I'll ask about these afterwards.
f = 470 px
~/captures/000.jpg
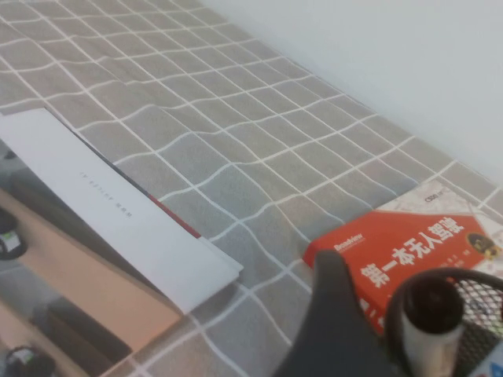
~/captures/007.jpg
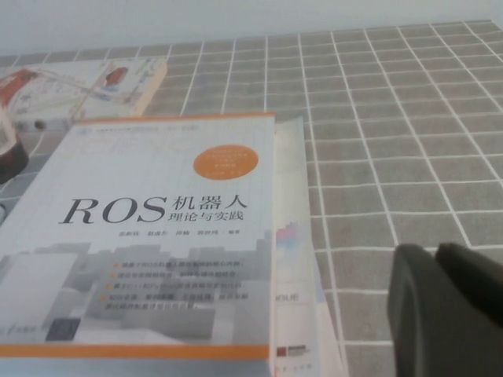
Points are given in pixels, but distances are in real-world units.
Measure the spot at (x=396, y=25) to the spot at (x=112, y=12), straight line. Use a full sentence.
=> Measured in 3D, the distance from the spot at (x=396, y=25) to the spot at (x=112, y=12) is 44.0 centimeters.
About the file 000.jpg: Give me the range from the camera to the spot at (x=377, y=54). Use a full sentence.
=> The spot at (x=377, y=54) has a depth from the camera of 52.6 centimeters.
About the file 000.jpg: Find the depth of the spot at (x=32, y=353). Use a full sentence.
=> The camera is separated from the spot at (x=32, y=353) by 21.6 centimeters.
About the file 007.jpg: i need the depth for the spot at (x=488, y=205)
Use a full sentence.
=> Along the camera's viewing axis, the spot at (x=488, y=205) is 37.9 centimeters out.
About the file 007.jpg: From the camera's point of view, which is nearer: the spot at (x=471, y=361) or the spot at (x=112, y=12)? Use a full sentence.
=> From the camera's viewpoint, the closer of the spot at (x=471, y=361) and the spot at (x=112, y=12) is the spot at (x=471, y=361).
